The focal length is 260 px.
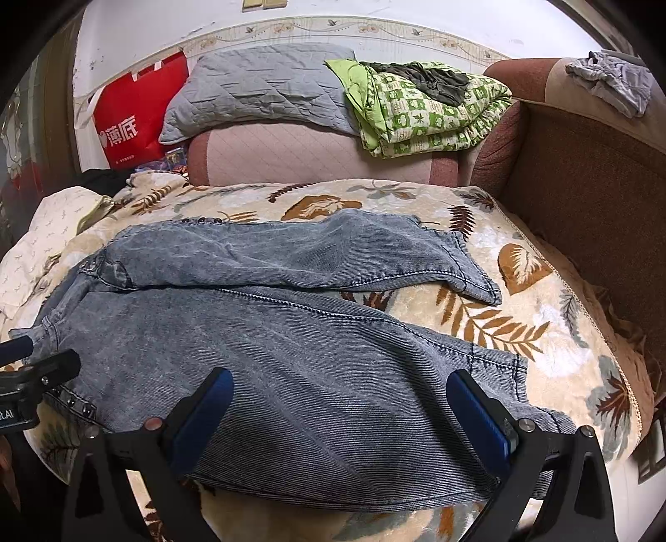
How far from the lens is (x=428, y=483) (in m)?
0.13

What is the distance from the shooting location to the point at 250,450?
0.458 feet

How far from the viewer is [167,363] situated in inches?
7.25

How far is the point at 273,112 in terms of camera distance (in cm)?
53.4

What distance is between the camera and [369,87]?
1.565 feet

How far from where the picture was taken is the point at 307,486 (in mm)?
125

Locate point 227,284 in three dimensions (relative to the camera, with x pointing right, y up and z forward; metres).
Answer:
(-0.119, 0.009, 0.259)

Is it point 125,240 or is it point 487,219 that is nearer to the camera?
point 125,240

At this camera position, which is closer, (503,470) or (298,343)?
(503,470)

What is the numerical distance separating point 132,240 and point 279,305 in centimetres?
23.8

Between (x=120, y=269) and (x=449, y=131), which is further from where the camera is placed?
(x=449, y=131)

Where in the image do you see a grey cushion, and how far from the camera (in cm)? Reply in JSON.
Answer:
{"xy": [262, 96], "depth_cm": 49.7}

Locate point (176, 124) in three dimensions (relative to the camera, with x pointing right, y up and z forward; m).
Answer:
(-0.473, 0.490, 0.518)

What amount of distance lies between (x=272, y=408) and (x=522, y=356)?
0.22 meters

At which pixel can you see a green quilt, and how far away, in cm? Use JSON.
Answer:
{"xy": [424, 109], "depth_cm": 46.2}

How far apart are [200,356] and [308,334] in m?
0.10

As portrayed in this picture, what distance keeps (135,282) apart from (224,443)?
0.24 metres

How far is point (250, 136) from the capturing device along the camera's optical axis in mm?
572

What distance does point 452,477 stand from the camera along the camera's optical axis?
128 millimetres
